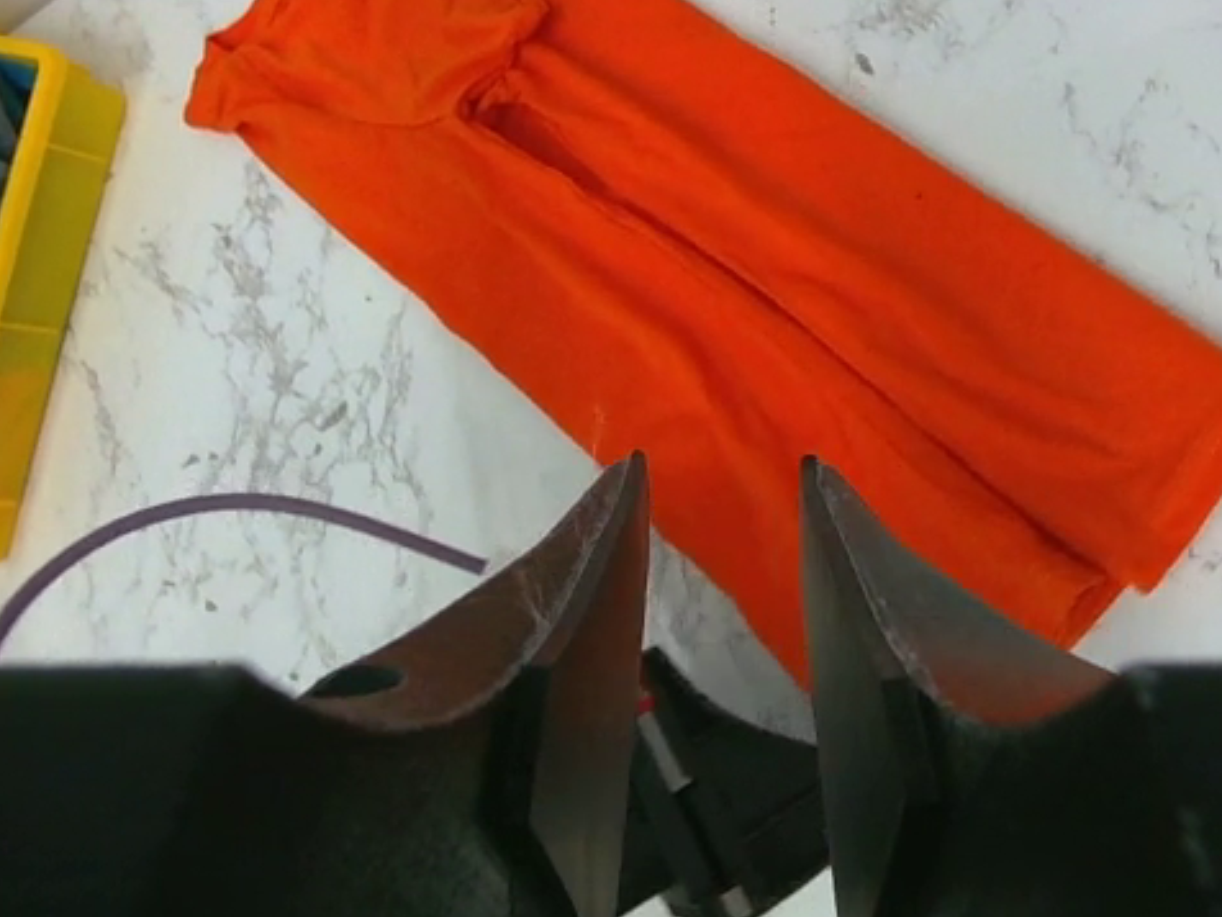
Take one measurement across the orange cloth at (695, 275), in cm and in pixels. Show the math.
True size ≈ 20.1 cm
Endpoints: (584, 445), (820, 87)
Apparent size = √((820 - 584)² + (445 - 87)²) = 429 px
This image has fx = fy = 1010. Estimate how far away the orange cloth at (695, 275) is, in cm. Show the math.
Distance = focal length × true size / apparent size = 1010 × 20.1 / 429 = 47.3 cm
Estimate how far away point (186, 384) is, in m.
0.638
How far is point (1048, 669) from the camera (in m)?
0.075
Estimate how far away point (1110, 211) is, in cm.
39.6
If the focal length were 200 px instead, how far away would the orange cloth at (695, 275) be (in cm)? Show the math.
Distance = focal length × true size / apparent size = 200 × 20.1 / 429 = 9.4 cm
